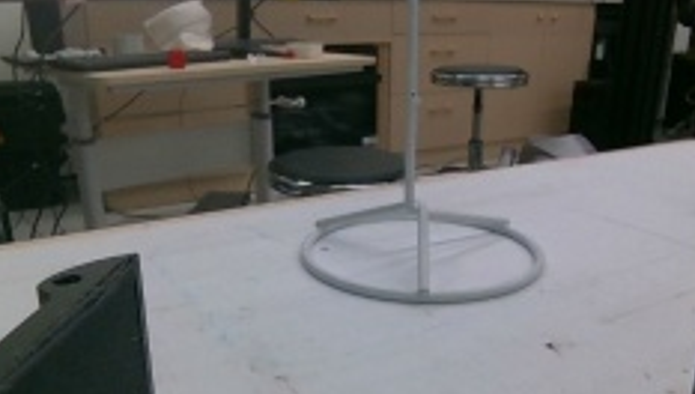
What's the distance from my viewpoint to the spot at (240, 108)?
Options: 1.13 m | 1.64 m | 2.40 m | 0.77 m
2.40 m
How far back from the lens is the spot at (678, 350)?
Options: 0.13 m | 0.27 m | 0.06 m | 0.55 m
0.27 m
Which is at less depth: the spot at (356, 338) or the spot at (595, 1)?
Options: the spot at (595, 1) | the spot at (356, 338)
the spot at (356, 338)
Camera-wise, the spot at (386, 28) or the spot at (493, 219), which is closer?
Options: the spot at (493, 219) | the spot at (386, 28)
the spot at (493, 219)
Need depth of the spot at (356, 25) from the camera.
Options: 0.67 m | 1.38 m | 2.85 m
2.85 m
distance from the spot at (356, 25) to the spot at (493, 219)?
Options: 1.48 m | 0.86 m | 2.55 m | 0.50 m
2.55 m
